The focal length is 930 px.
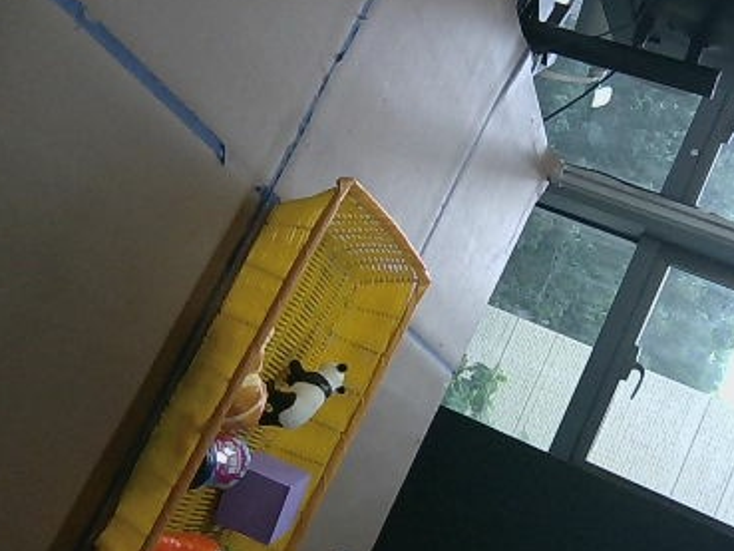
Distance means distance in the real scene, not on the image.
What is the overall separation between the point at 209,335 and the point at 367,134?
26.6 cm

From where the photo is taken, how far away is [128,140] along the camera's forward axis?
613 mm

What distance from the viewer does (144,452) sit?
757 mm

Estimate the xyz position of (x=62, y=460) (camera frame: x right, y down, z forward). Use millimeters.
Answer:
(-215, 132, 678)

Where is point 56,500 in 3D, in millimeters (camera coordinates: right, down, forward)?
(-222, 162, 689)

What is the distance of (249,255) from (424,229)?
0.408 meters

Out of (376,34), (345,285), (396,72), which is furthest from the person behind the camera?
(345,285)

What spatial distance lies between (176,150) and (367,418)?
64.7cm

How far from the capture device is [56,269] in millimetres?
599

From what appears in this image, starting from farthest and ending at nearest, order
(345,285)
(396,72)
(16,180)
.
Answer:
1. (345,285)
2. (396,72)
3. (16,180)

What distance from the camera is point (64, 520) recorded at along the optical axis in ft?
2.324

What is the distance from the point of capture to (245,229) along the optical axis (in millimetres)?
779

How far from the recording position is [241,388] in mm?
759

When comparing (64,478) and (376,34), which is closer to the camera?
(64,478)

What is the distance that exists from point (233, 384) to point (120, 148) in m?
0.208

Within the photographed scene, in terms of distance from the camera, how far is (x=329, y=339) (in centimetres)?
99.0

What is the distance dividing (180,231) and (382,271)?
1.064ft

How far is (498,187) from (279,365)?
578 mm

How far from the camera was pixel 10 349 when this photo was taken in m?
0.590

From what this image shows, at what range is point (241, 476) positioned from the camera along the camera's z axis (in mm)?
808

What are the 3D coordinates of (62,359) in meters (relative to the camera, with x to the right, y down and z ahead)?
(-0.201, 0.056, 0.637)

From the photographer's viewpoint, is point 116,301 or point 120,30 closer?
point 120,30
